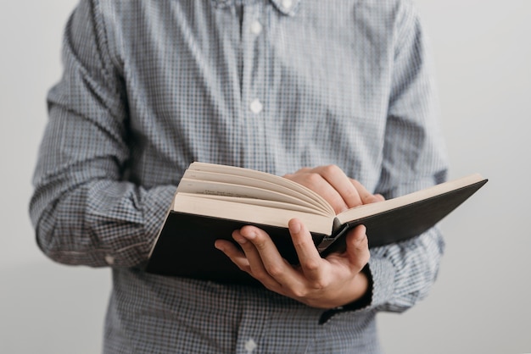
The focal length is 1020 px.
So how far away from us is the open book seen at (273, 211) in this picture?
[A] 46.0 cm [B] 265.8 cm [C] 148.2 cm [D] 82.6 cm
D
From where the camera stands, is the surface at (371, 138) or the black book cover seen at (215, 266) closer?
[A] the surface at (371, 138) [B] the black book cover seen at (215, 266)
B
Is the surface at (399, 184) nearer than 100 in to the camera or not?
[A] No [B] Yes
B
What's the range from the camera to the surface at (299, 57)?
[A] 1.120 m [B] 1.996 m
A
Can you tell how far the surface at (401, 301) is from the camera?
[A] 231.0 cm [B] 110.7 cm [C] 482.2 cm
B
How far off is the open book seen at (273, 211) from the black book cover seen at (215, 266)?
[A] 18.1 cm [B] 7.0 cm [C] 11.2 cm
A
